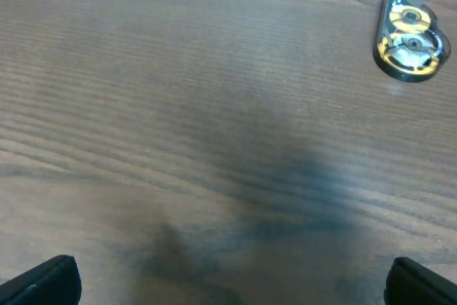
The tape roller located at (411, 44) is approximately 5.6 cm in width.
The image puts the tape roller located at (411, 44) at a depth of 22.5 cm.
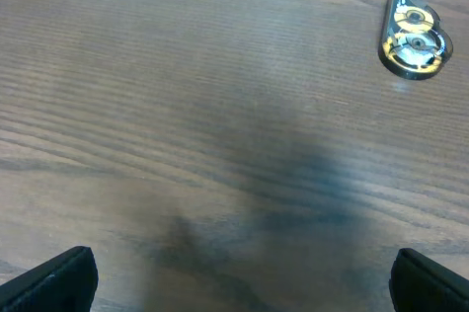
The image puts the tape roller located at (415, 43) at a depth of 22.5 cm.
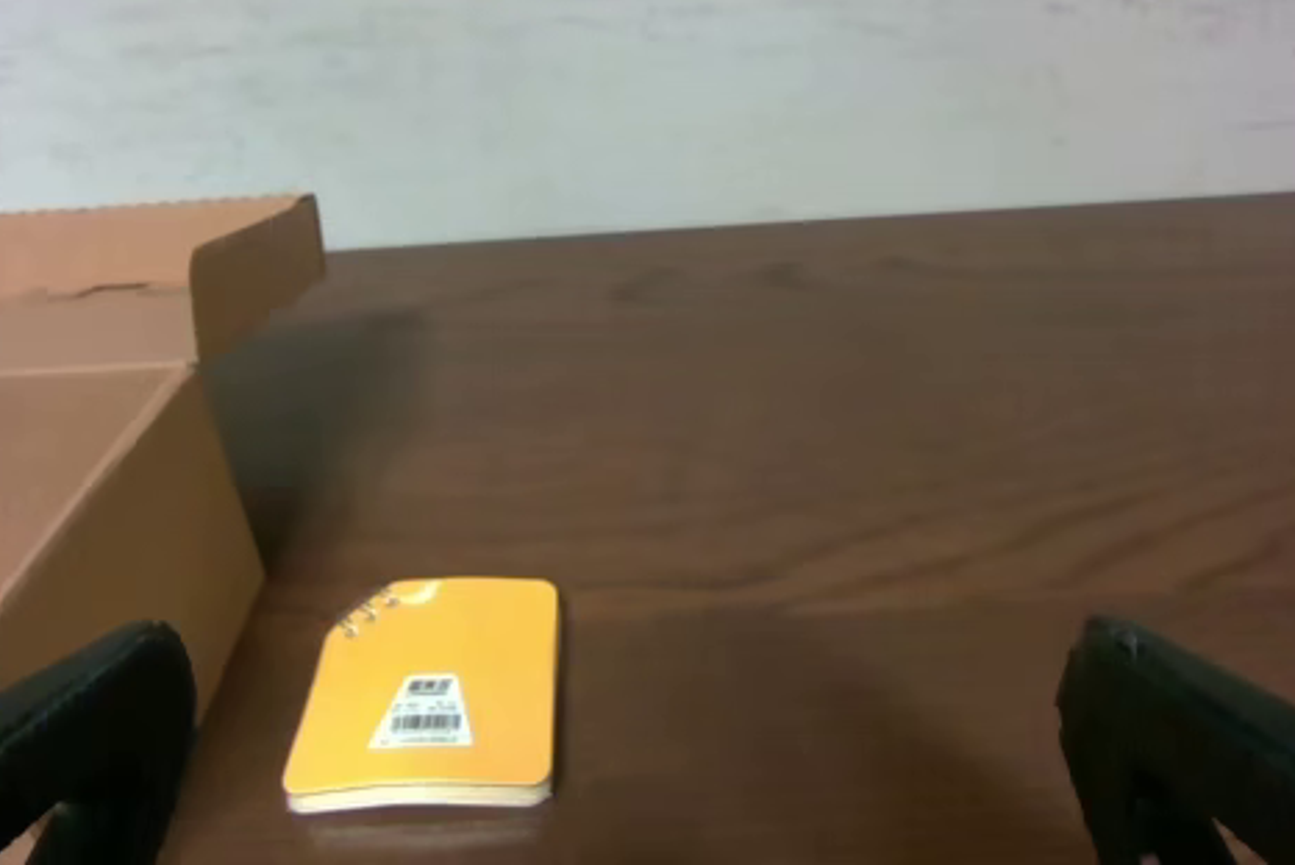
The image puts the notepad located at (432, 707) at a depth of 28.1 cm.
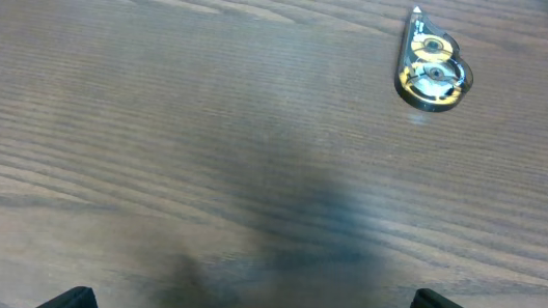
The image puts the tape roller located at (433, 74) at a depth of 22.5 cm.
